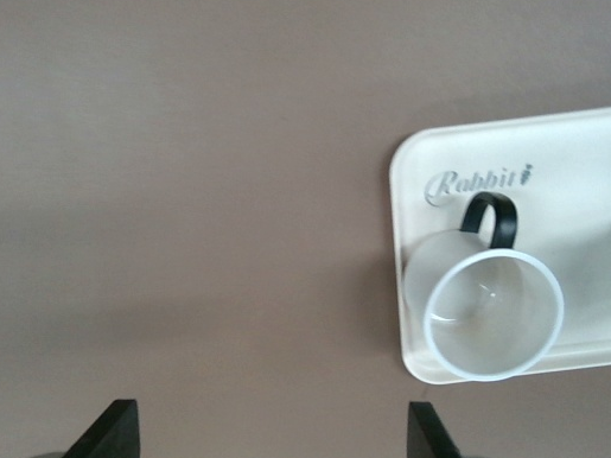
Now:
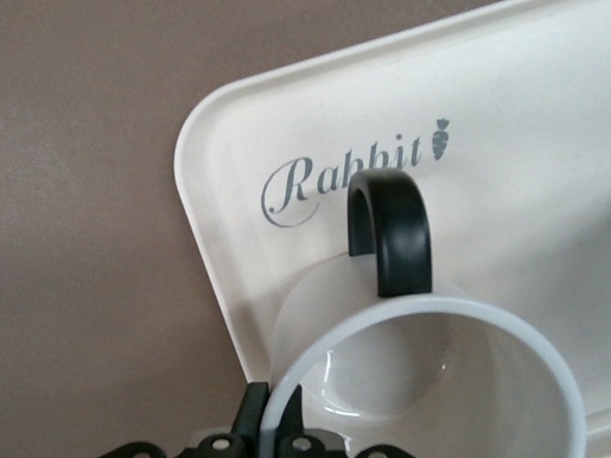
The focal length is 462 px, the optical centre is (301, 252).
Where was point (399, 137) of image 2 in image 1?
[504, 169]
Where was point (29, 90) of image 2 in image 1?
[322, 112]
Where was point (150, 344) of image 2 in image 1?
[346, 256]
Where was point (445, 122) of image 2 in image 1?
[530, 166]
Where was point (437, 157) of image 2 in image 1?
[522, 183]
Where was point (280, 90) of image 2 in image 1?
[450, 135]
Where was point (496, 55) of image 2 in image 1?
[564, 136]
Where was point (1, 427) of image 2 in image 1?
[254, 288]
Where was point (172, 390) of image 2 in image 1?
[350, 284]
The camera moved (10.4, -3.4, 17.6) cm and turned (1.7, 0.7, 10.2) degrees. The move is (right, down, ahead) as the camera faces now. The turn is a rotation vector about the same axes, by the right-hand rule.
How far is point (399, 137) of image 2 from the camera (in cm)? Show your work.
In image 1: (504, 169)
Lens distortion: small
Without the rotation = (504, 169) rotated by (-1.7, -0.7, -10.2) degrees = (480, 150)
Disparity in x = 480 − 399 = 81 px
Pixels from centre = 480 − 301 = 179 px
Depth = (focal length × move right − pixels from centre × move ahead) / disparity = (462 × 10.4 − 179 × 17.6) / 81 = (4804.8 − 3150.4) / 81 = 1654.4 / 81 = 20.4 cm
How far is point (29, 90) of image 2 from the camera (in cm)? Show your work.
In image 1: (322, 112)
Lens distortion: small
Without the rotation = (322, 112) rotated by (-1.7, -0.7, -10.2) degrees = (293, 126)
Disparity in x = 293 − 29 = 264 px
Pixels from centre = 293 − 301 = -8 px
Depth = (focal length × move right − pixels from centre × move ahead) / disparity = (462 × 10.4 − (-8) × 17.6) / 264 = (4804.8 − (-140.8)) / 264 = 4945.6 / 264 = 18.7 cm
